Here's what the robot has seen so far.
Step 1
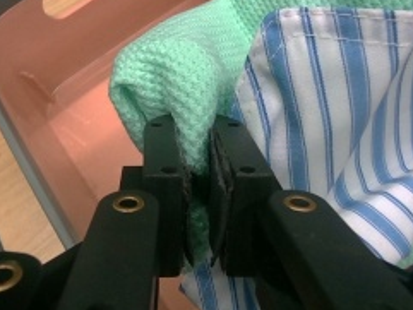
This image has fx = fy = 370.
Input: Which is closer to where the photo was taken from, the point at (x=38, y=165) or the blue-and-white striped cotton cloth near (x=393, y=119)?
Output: Looks like the blue-and-white striped cotton cloth near (x=393, y=119).
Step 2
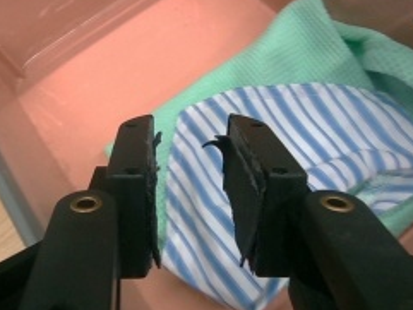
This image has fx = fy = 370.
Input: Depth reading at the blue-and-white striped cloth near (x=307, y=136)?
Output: The blue-and-white striped cloth near (x=307, y=136) sits about 191 millimetres away.
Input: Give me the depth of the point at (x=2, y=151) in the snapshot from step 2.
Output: About 144 millimetres.
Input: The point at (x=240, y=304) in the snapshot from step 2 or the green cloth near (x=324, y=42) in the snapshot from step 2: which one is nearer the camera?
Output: Should be the point at (x=240, y=304) in the snapshot from step 2.
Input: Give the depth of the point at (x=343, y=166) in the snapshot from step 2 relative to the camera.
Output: The camera is 178 millimetres from the point at (x=343, y=166) in the snapshot from step 2.
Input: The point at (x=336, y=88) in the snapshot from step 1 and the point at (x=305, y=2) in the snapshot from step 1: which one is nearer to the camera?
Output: The point at (x=336, y=88) in the snapshot from step 1, I think.
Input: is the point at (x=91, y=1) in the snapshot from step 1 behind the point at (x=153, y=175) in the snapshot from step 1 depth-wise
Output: yes
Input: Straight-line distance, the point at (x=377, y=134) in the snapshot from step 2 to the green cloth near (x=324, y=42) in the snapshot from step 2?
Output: Around 57 millimetres, point to point.
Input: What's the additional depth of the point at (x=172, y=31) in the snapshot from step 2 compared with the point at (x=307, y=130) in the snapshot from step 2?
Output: 63 millimetres.
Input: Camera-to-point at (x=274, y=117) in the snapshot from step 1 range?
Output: About 108 millimetres.
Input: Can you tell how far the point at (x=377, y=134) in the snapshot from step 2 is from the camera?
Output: Roughly 190 millimetres.
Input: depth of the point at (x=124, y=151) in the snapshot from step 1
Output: It's roughly 255 millimetres from the lens.
